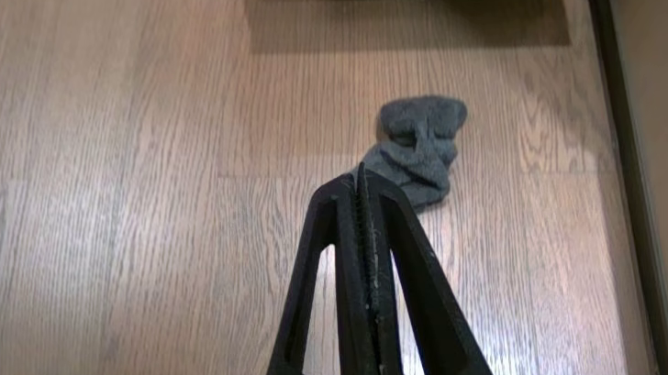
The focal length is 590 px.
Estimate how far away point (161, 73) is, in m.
0.82
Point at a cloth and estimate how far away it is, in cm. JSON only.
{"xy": [417, 146], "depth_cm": 70.0}
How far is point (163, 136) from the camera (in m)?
0.79
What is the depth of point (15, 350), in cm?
70.4
